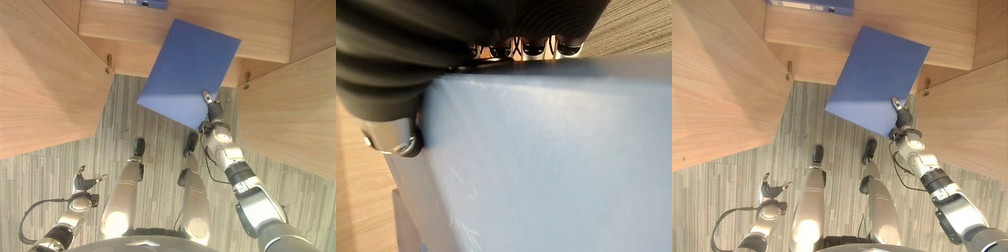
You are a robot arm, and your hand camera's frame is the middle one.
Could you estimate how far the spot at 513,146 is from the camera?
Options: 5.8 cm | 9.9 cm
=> 5.8 cm
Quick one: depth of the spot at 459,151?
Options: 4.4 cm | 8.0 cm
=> 8.0 cm
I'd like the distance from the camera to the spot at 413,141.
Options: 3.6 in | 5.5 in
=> 3.6 in
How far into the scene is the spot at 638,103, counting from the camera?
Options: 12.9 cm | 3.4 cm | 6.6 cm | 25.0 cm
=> 3.4 cm
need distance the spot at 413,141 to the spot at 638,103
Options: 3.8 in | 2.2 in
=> 3.8 in
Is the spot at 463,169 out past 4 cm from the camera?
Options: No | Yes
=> Yes
